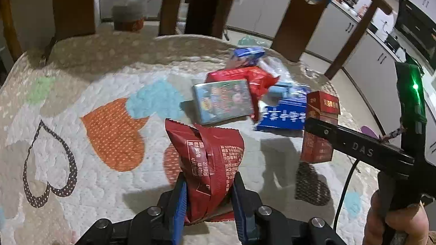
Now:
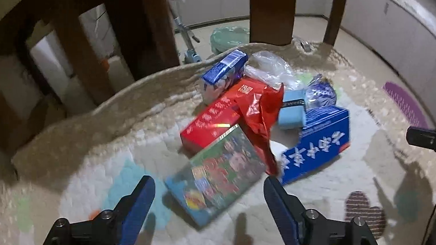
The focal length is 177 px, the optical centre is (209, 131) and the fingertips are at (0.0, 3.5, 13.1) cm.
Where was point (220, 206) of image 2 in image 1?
[219, 117]
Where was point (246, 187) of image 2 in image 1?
[237, 116]
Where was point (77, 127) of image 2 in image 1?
[135, 43]
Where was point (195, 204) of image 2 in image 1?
[206, 106]
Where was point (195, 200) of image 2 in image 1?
[207, 104]
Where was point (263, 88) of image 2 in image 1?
[266, 75]
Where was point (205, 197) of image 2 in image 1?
[213, 106]
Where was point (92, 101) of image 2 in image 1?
[159, 31]
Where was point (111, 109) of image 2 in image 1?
[168, 42]
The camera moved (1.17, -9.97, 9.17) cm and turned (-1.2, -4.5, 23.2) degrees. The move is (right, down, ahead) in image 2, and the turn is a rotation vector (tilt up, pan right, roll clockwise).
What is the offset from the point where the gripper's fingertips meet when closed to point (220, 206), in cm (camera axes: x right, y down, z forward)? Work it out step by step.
Match in image 1: (219, 117)
Lens distortion: small
With the camera's turn undone = (219, 117) rotated by (1.2, 4.5, -23.2) degrees = (226, 108)
Shift in y = 108 - 206 = -98 px
Pixels from centre = 108 - 131 = -23 px
Depth = (focal length * move down - pixels from centre * move ahead) / shift = (177 * (-9.97) - (-23) * 9.17) / (-98) = (-1764.69 - (-210.91)) / (-98) = -1553.78 / (-98) = 15.9 cm
Right of the camera ~ 1.0 cm
Down from the camera ~ 7.1 cm
Offset = (right, down, depth) - fingertips = (1.0, 7.1, 15.9) - (0.0, 3.5, 13.1) = (1.0, 3.6, 2.8) cm
Between the fingers? no
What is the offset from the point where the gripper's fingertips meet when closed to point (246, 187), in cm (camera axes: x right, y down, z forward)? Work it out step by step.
Match in image 1: (237, 116)
Lens distortion: small
With the camera's turn undone = (237, 116) rotated by (1.2, 4.5, -23.2) degrees = (242, 99)
Shift in y = 99 - 187 = -88 px
Pixels from centre = 99 - 131 = -32 px
Depth = (focal length * move down - pixels from centre * move ahead) / shift = (177 * (-9.97) - (-32) * 9.17) / (-88) = (-1764.69 - (-293.44)) / (-88) = -1471.25 / (-88) = 16.7 cm
Right of the camera ~ 3.6 cm
Down from the camera ~ 5.5 cm
Offset = (right, down, depth) - fingertips = (3.6, 5.5, 16.7) - (0.0, 3.5, 13.1) = (3.6, 2.0, 3.6) cm
Between the fingers? no
